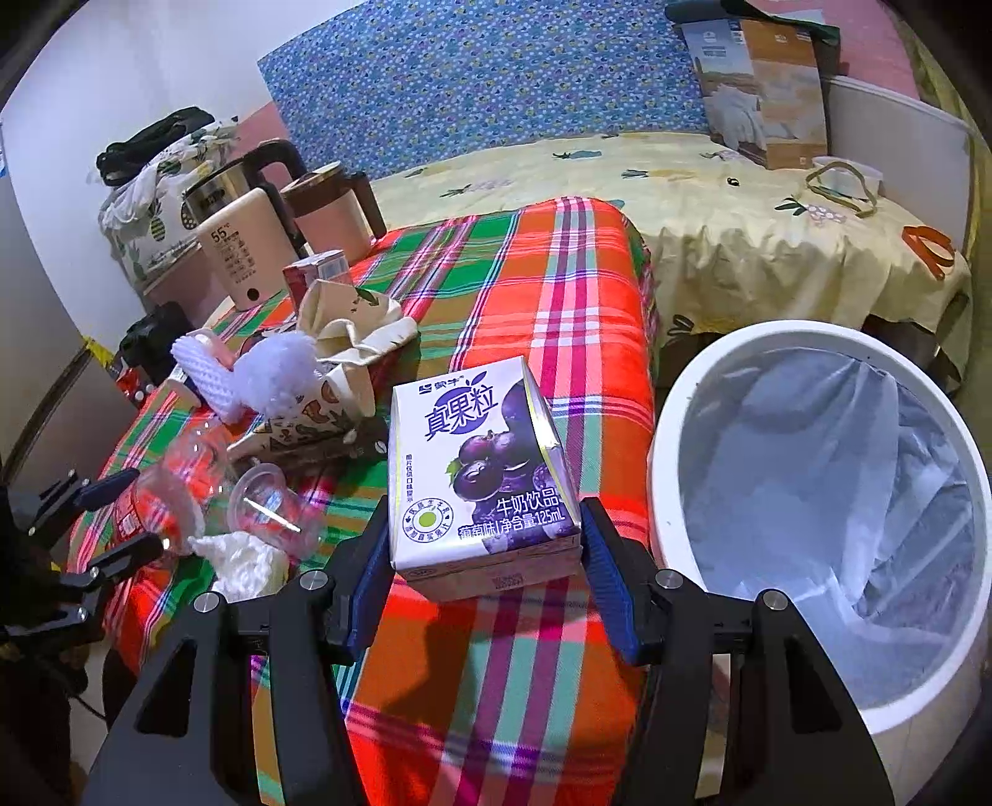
Which way, left or right, should the purple grape milk carton at pixel <483, 504> be dragged across the image to reach the white trash bin at pixel <811, 465>? Right
Can you confirm whether the purple grape milk carton at pixel <483, 504> is narrower than 7cm? Yes
Against the purple grape milk carton at pixel <483, 504> as a reference, what is the depth of the white trash bin at pixel <811, 465> relative to the camera? Answer farther or closer. Farther
